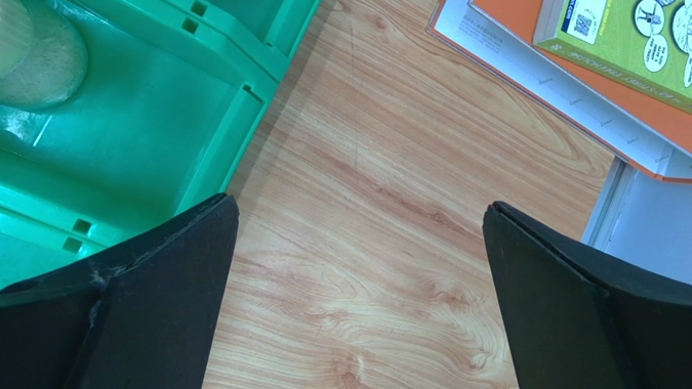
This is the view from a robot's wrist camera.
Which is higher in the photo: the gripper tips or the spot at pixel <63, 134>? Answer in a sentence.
In the photo, the spot at pixel <63, 134> appears higher than the gripper tips.
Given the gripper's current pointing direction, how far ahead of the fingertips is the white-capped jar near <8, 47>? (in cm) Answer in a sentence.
Depth-wise, along the approach, the white-capped jar near <8, 47> lies in front of the fingers by 7.1 centimetres.
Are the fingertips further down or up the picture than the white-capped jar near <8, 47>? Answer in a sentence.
In the picture, the fingertips appear further down.
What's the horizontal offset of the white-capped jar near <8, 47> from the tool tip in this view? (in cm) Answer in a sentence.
I need to move sideways to line up with the white-capped jar near <8, 47>, and the move is 14.9 centimetres to the left.
